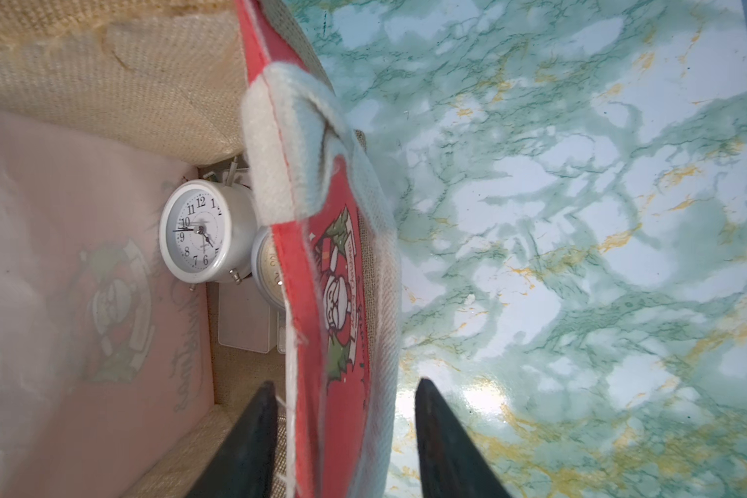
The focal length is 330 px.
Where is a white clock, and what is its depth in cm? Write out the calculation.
Position in the image: (207, 219)
Endpoints: (159, 227), (252, 238)
Size in pixels = sqrt((252 - 159)^2 + (238 - 227)^2) = 94 px
Actual size: about 7.8 cm
Distance from the camera = focal length * actual size / size in pixels = 330 * 7.8 / 94 = 27.4 cm
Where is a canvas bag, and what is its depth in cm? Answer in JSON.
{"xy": [106, 43], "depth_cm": 11.7}
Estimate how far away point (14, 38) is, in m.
0.11
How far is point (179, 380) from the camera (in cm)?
28.9
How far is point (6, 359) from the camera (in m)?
0.17
